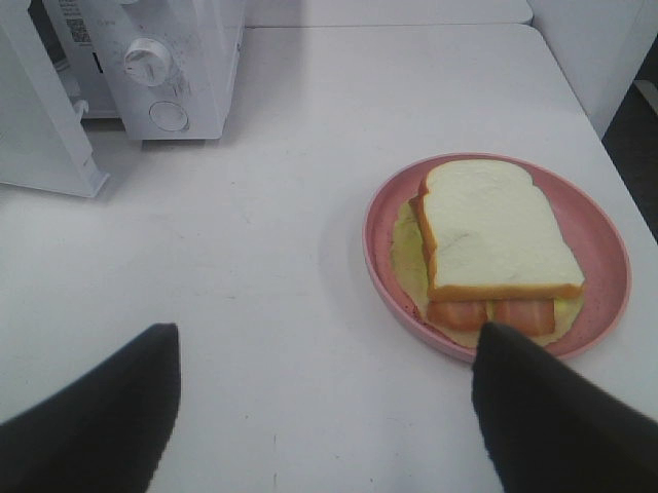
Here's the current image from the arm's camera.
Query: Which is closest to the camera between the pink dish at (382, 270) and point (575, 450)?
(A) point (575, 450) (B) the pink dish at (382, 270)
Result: A
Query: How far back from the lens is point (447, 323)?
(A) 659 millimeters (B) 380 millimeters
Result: B
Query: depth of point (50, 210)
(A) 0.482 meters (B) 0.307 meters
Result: A
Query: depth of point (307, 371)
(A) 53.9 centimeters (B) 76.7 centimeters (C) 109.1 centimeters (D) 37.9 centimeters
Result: D
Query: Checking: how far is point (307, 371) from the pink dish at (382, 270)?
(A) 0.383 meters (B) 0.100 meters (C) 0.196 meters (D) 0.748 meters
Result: B
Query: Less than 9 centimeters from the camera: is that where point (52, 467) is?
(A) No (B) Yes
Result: B
